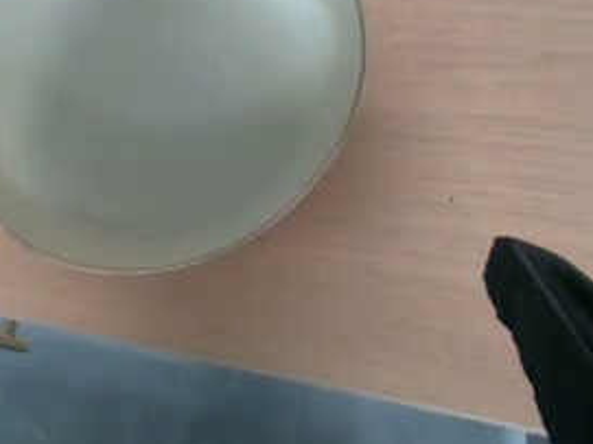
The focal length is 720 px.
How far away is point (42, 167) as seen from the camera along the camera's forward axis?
0.249m

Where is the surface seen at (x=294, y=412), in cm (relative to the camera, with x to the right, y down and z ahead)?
(-0.5, 26.3, 98.5)

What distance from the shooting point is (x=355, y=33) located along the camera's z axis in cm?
24.5

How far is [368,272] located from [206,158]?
0.068 m

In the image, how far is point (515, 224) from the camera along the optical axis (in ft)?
0.791

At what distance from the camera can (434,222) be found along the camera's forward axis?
24.3 cm

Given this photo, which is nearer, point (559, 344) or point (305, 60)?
point (559, 344)

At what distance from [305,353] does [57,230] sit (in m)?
0.092

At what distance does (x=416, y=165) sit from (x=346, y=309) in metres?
0.053

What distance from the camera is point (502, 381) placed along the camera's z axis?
0.230 meters

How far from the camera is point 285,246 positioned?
24.6cm

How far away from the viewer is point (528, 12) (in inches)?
10.12

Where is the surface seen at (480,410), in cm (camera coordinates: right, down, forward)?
(5.5, 5.8, 22.9)

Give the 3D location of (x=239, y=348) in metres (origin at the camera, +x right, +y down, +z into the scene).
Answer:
(-0.019, 0.043, 0.240)

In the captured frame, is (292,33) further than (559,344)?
Yes

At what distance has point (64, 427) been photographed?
99.6 centimetres

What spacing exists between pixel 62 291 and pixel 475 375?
143 millimetres

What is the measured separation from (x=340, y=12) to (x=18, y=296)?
15.1cm

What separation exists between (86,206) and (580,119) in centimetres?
16.3

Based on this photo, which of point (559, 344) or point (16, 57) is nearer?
point (559, 344)

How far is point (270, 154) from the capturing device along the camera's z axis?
0.248 meters
